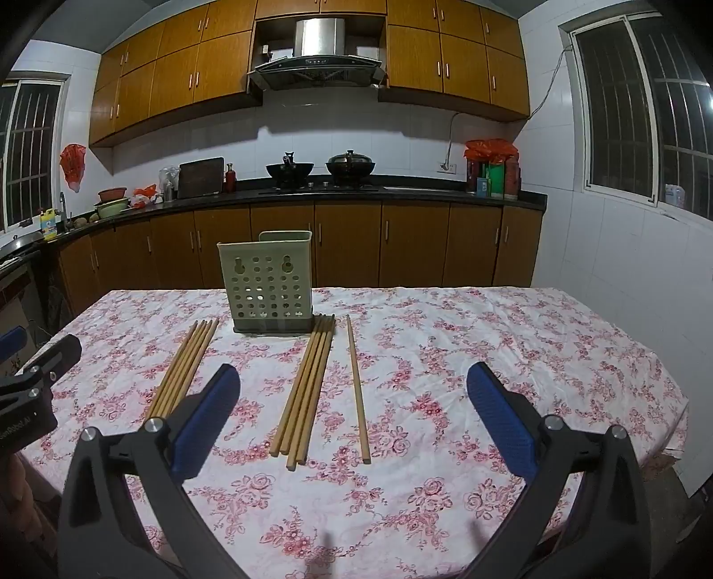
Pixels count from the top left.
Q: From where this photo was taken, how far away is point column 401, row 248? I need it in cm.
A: 159.4 centimetres.
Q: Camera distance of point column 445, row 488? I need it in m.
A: Roughly 0.178 metres.
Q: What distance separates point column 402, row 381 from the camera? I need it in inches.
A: About 12.2 inches.
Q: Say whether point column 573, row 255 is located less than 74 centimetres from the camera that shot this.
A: No.
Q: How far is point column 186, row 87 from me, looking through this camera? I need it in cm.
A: That's 121.8 centimetres.
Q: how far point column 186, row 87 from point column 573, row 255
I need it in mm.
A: About 2771 millimetres.
